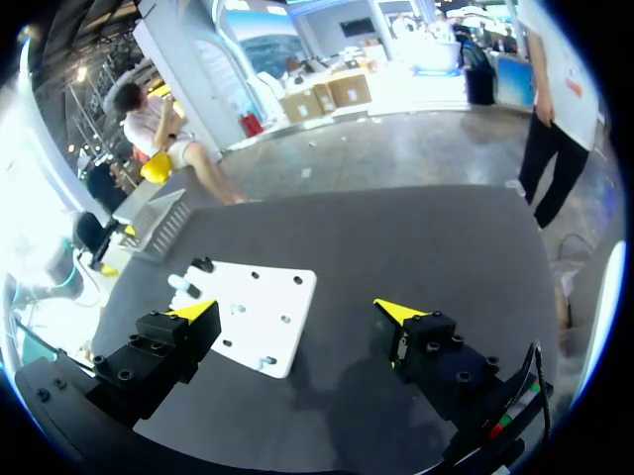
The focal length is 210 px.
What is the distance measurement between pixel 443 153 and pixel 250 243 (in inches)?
69.87

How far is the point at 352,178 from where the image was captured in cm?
164.5

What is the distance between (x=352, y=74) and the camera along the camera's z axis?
7.706ft

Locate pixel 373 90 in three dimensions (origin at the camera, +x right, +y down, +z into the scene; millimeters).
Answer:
(1086, -2188, 2605)

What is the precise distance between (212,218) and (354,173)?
1.395 m

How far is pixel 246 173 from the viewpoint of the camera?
2518mm

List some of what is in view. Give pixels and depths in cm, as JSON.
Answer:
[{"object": "board", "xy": [266, 327], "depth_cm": 26.7}, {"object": "basket", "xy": [164, 222], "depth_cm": 51.1}]

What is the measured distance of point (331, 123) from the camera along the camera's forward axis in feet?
8.839

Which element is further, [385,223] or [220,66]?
[220,66]

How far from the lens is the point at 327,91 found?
2.526 m

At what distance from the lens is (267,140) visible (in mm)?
3133

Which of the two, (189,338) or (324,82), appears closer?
(189,338)

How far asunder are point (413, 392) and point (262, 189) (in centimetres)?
208.3

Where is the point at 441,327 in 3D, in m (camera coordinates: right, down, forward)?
(0.055, 0.039, 0.064)

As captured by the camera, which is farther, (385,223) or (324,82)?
(324,82)

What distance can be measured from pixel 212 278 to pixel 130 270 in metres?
0.494

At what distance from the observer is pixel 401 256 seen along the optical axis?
266 mm

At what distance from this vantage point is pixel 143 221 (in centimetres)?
69.4
